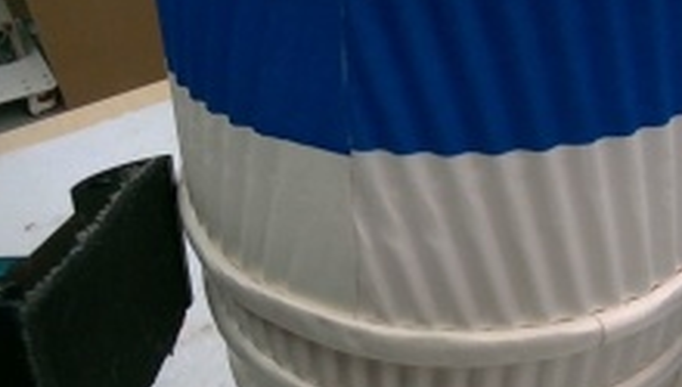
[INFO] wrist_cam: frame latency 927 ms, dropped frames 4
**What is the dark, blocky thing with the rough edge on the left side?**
A gripper finger

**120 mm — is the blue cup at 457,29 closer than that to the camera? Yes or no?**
yes

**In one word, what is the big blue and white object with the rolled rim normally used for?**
Drinking

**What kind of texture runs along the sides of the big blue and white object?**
Its sides are covered in raised, wavy ridges.

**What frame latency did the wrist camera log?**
The logged frame latency was 927 ms.

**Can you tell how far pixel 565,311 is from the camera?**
about 61 mm

